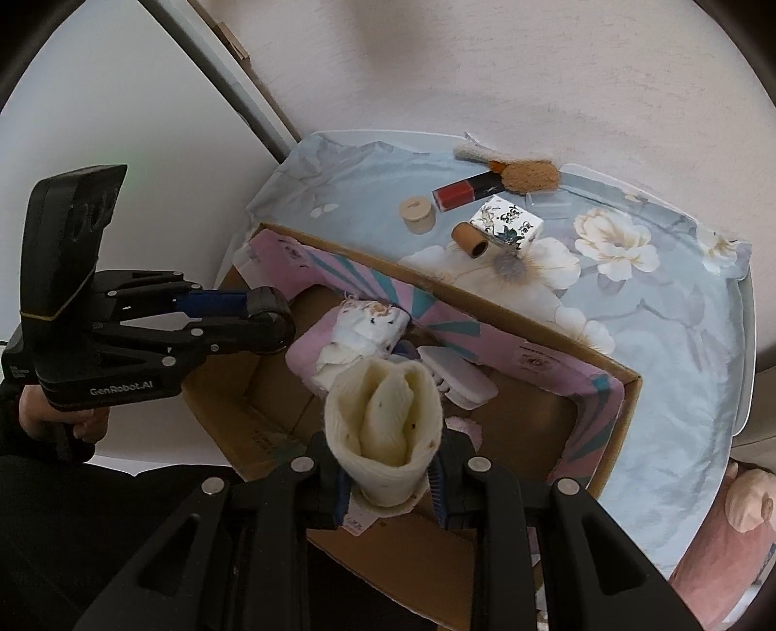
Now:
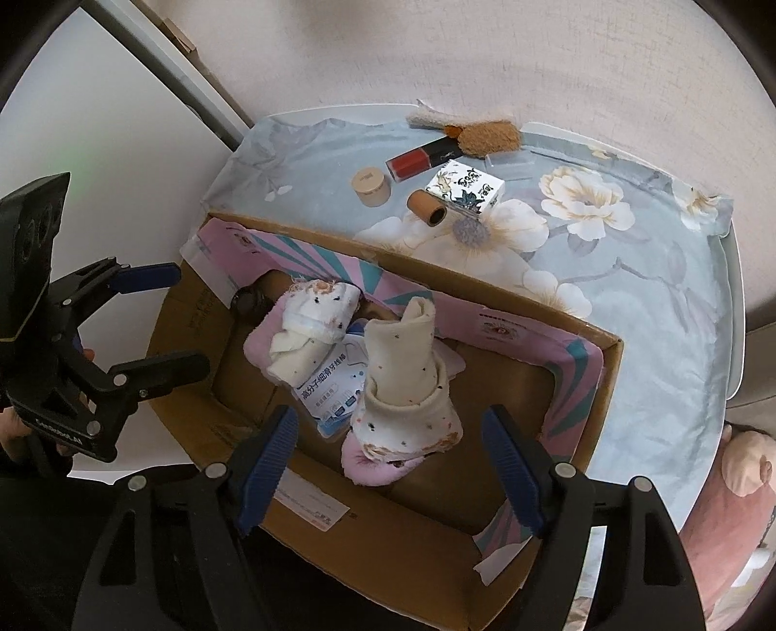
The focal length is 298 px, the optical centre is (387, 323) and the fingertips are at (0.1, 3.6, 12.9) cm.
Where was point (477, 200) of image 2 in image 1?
[517, 237]
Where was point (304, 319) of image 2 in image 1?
[358, 337]
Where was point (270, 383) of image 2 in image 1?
[309, 393]
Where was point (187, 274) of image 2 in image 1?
[233, 280]
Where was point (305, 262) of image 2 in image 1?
[357, 283]
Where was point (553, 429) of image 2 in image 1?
[572, 455]
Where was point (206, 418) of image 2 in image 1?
[242, 420]
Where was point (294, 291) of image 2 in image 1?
[347, 308]
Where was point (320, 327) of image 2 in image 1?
[372, 346]
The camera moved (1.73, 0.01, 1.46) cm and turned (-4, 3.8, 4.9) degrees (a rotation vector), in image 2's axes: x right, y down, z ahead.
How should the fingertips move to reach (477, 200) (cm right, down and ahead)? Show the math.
Same point in image 1: (517, 237)
Lens distortion: too large to triangulate
Depth by eye ≈ 23.8 cm
Right of the camera ≈ 7.9 cm
Down from the camera ≈ -10.8 cm
From the fingertips = (right, down, depth) - fingertips = (7.9, -10.8, 23.8) - (0.1, 3.6, 12.9) = (7.8, -14.4, 10.9) cm
Would the fingertips close on that exact spot? no
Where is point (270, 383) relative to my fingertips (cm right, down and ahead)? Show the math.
Same point in image 1: (309, 393)
Lens distortion: too large to triangulate
Depth by eye ≈ 25.2 cm
Right of the camera ≈ -10.7 cm
Down from the camera ≈ 5.4 cm
From the fingertips = (right, down, depth) - fingertips = (-10.7, 5.4, 25.2) - (0.1, 3.6, 12.9) = (-10.8, 1.8, 12.3) cm
Would the fingertips close on that exact spot? no
